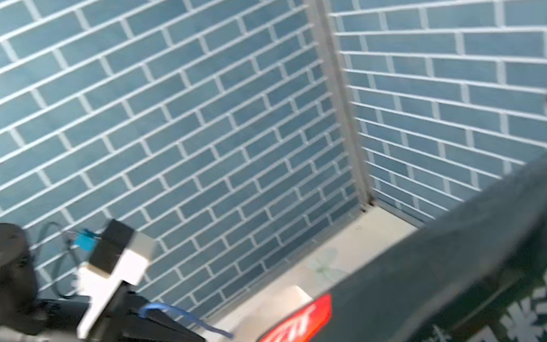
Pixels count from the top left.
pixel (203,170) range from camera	0.803 m
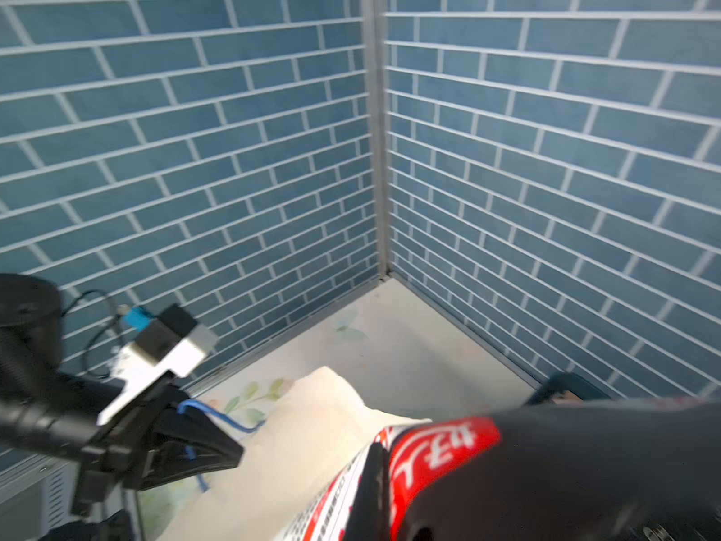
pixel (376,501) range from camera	0.067 m
